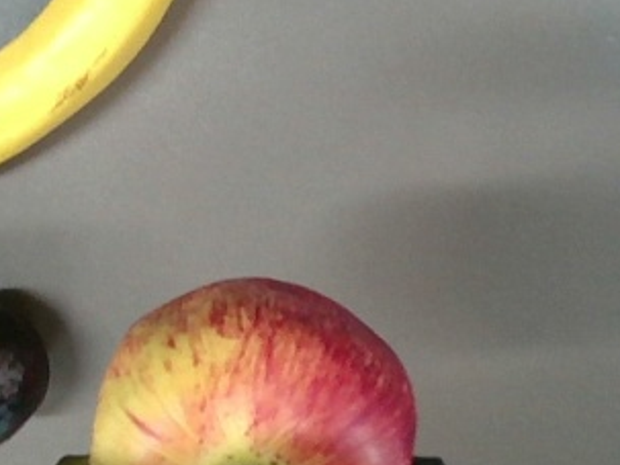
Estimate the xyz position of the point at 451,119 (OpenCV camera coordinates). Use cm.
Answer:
(5.8, -4.6, 32.5)

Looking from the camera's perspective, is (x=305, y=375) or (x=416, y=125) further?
(x=416, y=125)

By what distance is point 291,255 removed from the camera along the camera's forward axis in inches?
13.47

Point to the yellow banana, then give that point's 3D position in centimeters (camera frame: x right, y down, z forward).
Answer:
[58, 7], at (-9.2, -8.2, 28.7)

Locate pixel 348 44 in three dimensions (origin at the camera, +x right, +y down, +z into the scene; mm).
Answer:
(16, -76, 320)

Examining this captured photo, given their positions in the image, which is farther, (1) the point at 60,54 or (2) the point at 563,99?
(2) the point at 563,99

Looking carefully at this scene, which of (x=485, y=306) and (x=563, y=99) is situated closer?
(x=563, y=99)

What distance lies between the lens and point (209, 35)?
32.2cm

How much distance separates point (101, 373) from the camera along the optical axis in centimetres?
36.0

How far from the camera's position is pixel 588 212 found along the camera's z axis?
1.087ft

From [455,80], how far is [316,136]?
0.200 ft

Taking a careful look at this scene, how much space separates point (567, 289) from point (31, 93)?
9.12 inches

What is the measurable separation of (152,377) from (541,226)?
0.23m

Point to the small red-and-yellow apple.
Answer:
[252,396]

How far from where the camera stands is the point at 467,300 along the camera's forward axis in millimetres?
343

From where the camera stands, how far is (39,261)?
1.146ft

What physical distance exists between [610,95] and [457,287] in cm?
10.1

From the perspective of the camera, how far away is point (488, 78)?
321 millimetres

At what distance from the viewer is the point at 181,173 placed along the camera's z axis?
336 mm
